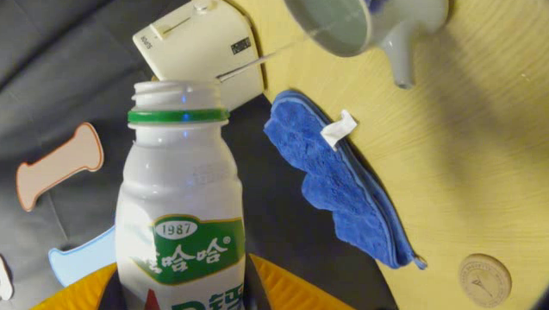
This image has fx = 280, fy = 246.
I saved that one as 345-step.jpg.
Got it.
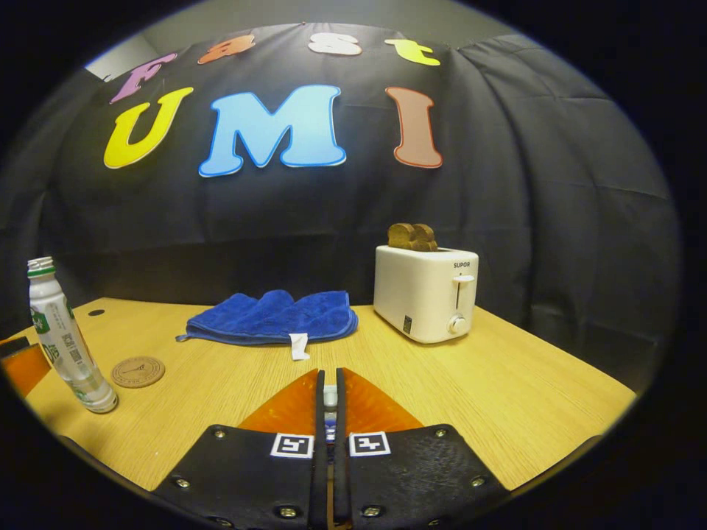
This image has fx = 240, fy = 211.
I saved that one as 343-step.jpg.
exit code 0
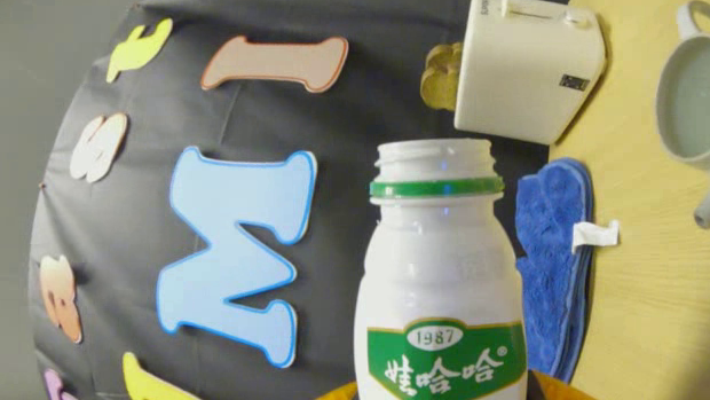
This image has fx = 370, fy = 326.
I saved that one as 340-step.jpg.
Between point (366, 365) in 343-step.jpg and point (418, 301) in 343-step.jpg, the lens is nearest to point (366, 365) in 343-step.jpg.
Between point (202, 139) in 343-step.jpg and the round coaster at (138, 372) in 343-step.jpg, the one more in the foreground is the round coaster at (138, 372) in 343-step.jpg.
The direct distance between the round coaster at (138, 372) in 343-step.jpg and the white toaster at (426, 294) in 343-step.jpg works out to 18.1 in.
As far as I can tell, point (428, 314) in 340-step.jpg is 3.6 in from the camera.
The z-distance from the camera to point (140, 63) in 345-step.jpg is 25.4 in.
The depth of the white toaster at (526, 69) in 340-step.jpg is 14.4 in.
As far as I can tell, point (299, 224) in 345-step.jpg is 22.2 in from the camera.
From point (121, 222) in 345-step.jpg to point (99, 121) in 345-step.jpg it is 25.3 in.
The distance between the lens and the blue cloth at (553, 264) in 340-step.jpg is 14.4 in.
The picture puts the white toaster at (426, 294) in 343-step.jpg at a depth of 14.1 in.
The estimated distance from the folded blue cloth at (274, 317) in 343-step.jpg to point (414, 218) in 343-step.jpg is 18.2 in.
